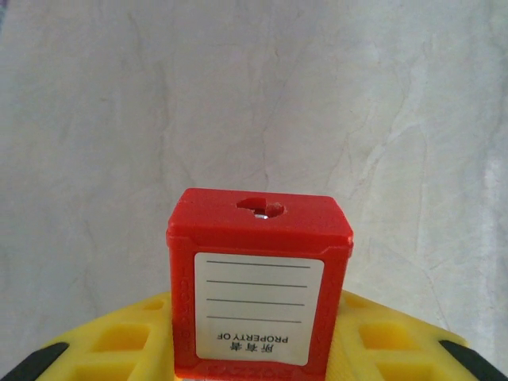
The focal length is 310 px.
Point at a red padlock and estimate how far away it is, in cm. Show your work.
Position in the image: (259, 258)
Edge pixels: (172, 282), (340, 291)
Size in the image = sqrt((340 - 172)^2 + (291 - 282)^2) = 168 px
Actual size: about 3.6 cm
Distance = focal length * actual size / size in the image = 310 * 3.6 / 168 = 6.6 cm
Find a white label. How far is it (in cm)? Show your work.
Position in the image: (256, 302)
Edge pixels: (195, 304), (314, 313)
Size in the image = sqrt((314 - 195)^2 + (313 - 304)^2) = 119 px
Actual size: about 2.6 cm
Distance = focal length * actual size / size in the image = 310 * 2.6 / 119 = 6.8 cm
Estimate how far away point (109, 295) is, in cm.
34.4
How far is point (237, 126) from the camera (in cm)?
33.8
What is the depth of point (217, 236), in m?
0.06
